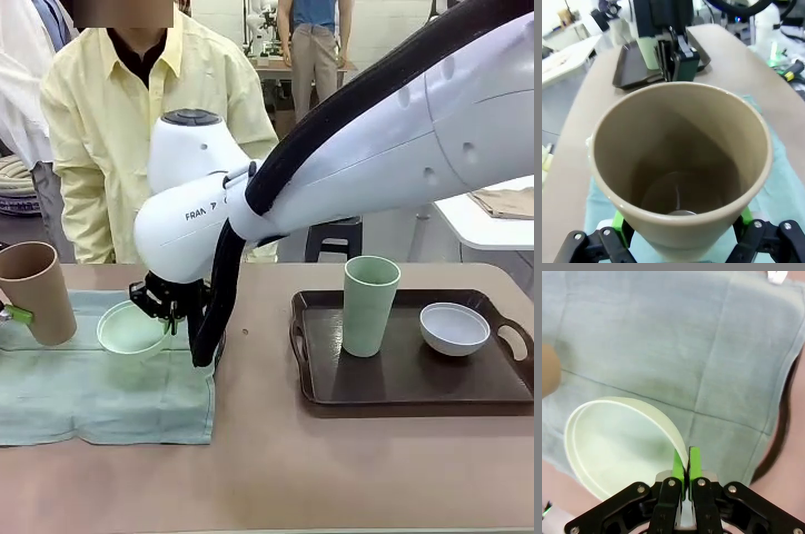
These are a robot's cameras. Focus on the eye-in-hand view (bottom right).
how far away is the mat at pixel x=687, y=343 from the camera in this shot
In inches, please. Depth: 8.1in.
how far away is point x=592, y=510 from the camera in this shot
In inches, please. Depth: 3.3in.
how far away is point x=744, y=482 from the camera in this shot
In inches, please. Depth: 7.9in.
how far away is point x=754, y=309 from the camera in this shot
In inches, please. Depth: 6.7in.
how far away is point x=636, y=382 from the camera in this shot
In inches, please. Depth: 8.9in.
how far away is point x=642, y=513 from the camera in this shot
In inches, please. Depth: 3.8in.
